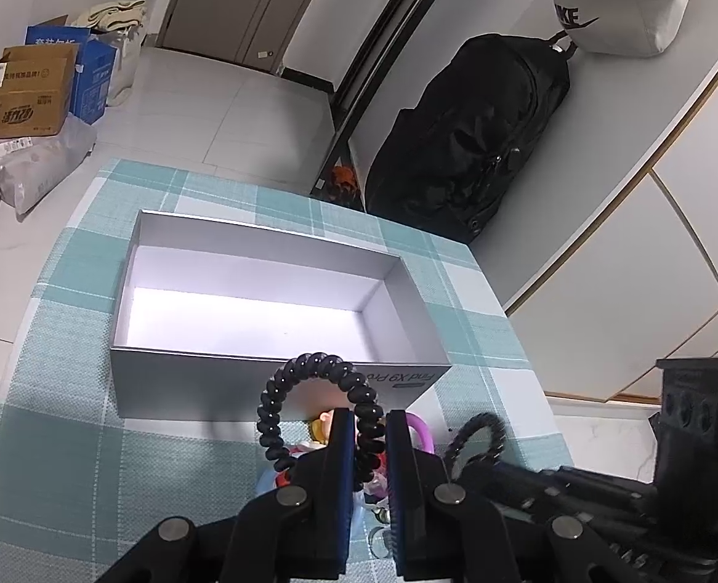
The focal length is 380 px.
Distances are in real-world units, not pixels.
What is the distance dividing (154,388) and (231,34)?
2499mm

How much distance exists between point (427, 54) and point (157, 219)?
1168mm

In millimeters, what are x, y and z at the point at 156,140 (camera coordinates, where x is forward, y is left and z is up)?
(1102, 691, 535)

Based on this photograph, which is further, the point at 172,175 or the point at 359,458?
the point at 172,175

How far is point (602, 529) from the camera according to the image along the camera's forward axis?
0.110 metres

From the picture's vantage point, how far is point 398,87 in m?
1.179

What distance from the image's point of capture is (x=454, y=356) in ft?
1.057

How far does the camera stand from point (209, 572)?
0.059m

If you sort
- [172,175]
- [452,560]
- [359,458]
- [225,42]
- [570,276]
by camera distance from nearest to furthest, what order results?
1. [452,560]
2. [359,458]
3. [172,175]
4. [570,276]
5. [225,42]

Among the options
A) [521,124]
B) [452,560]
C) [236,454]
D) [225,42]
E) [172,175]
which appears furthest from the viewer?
[225,42]

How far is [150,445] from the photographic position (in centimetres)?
16.1

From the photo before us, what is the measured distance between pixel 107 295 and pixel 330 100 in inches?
90.20

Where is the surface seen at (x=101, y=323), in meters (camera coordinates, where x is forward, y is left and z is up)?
(0.192, 0.156, -0.015)

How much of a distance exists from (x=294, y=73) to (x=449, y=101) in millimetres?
2030

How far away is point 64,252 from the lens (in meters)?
0.206

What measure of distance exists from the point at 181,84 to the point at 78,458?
191.3 centimetres

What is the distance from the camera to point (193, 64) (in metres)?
1.782

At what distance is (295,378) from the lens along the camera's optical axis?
0.133 metres

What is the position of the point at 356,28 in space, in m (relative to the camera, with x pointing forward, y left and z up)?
(1.978, 0.022, 1.670)

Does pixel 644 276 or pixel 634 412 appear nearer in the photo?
pixel 644 276

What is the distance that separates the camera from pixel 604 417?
1193mm

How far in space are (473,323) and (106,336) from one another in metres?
0.324

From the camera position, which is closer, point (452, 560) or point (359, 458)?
point (452, 560)
